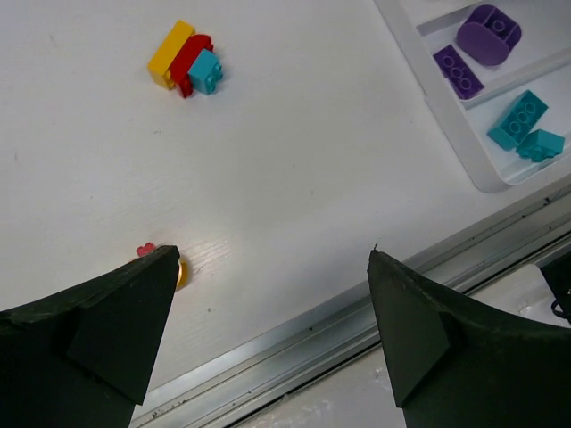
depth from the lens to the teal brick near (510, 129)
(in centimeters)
38.9 cm.

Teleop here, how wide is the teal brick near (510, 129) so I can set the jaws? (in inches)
1.4 in.

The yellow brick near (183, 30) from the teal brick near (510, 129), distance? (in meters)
0.372 m.

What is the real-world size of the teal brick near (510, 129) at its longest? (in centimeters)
7.0 cm.

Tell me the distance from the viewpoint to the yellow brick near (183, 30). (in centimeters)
35.9 cm.

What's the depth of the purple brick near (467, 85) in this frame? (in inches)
15.4 in.

